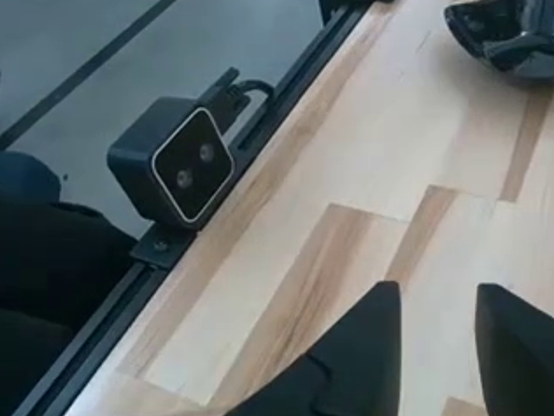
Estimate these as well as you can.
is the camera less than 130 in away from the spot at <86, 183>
Yes.

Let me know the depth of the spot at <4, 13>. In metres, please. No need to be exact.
2.57 m.

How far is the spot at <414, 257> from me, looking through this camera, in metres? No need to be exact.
0.25 m.

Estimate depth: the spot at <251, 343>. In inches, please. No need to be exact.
10 in.

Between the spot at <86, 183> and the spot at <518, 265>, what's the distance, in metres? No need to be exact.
1.60 m.

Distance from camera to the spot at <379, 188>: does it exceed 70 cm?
No.

